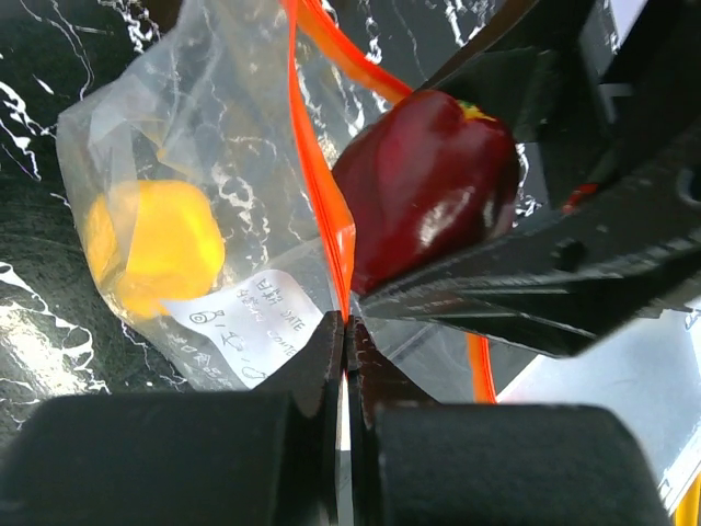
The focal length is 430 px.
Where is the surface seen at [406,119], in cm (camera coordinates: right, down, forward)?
(1.9, -5.1, 14.7)

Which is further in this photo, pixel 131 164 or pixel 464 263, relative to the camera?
pixel 131 164

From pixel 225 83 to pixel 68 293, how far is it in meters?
0.19

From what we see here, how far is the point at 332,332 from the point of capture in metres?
0.12

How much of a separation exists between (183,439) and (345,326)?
101 mm

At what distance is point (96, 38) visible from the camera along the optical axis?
0.29 m

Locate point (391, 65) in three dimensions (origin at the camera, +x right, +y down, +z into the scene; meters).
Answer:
(0.037, -0.192, 0.404)

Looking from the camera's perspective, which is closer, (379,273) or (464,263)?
(464,263)

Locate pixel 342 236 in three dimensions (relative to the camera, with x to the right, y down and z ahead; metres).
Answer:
(-0.003, -0.010, 0.132)

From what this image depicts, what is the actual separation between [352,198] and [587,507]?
137 millimetres

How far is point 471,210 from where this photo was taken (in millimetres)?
143

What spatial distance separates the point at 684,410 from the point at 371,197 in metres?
0.85

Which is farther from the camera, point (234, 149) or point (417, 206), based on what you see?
point (234, 149)

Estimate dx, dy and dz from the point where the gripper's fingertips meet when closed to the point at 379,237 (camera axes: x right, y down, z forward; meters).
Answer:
(0.012, -0.030, 0.001)

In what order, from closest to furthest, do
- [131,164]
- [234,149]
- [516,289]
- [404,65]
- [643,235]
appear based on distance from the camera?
[643,235]
[516,289]
[131,164]
[234,149]
[404,65]

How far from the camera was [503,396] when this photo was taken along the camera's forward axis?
0.50m

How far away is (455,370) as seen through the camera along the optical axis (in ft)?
1.52

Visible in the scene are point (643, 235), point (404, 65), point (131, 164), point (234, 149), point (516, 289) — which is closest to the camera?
point (643, 235)

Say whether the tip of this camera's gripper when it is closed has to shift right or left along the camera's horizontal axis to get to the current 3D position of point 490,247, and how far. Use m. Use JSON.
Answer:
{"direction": "right", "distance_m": 0.042}

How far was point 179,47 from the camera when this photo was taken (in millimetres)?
312

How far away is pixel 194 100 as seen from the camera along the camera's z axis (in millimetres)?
319

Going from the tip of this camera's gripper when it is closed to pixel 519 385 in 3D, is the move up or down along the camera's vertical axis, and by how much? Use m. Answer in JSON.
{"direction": "down", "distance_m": 0.125}

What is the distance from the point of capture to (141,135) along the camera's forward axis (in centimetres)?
30.0

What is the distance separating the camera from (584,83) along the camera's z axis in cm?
15.1

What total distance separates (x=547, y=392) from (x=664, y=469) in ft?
1.19

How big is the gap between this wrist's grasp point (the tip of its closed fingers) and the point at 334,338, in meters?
0.03

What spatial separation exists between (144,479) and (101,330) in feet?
1.04
